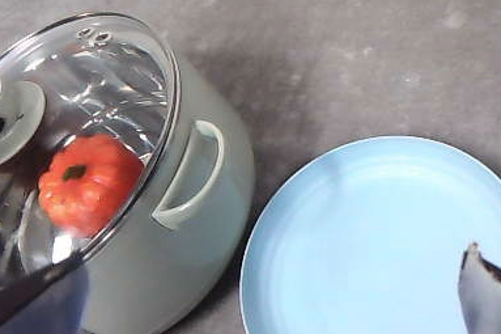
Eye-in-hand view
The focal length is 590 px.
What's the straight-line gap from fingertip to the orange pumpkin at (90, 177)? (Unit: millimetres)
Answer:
326 millimetres
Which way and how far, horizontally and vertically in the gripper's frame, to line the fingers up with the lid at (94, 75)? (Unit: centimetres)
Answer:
left: 15.1 centimetres; down: 4.7 centimetres
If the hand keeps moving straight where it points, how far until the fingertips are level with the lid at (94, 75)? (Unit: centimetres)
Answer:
37.4 centimetres
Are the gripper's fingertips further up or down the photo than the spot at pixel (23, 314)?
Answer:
up
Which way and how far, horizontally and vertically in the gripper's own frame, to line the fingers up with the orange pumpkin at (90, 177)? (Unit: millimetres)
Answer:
left: 133 millimetres; down: 100 millimetres
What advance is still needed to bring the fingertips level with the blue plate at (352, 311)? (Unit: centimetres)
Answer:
22.3 centimetres
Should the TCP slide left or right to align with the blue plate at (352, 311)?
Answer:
right
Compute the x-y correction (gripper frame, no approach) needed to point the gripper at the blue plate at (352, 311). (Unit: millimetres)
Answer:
right: 54 millimetres; down: 176 millimetres
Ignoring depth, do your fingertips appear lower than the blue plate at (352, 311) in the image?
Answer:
no
